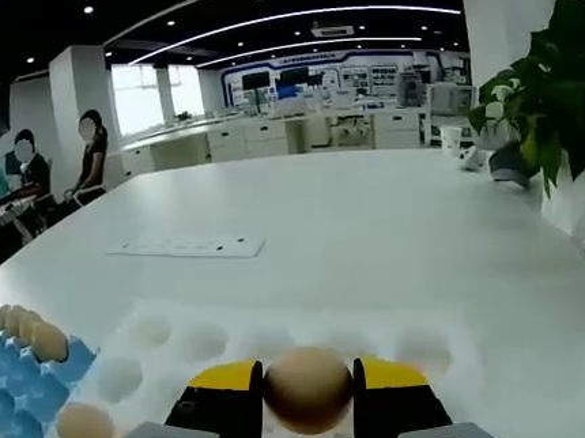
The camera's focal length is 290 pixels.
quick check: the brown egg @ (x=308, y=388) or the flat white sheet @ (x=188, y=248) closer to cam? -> The brown egg
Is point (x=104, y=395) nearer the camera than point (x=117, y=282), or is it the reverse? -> Point (x=104, y=395)
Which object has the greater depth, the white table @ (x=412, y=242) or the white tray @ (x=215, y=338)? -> The white table
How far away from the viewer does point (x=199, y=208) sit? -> 57.5 cm
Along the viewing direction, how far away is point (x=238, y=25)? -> 439.1 cm
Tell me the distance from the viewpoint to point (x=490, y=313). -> 21.0 cm
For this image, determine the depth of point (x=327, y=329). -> 19.6 cm
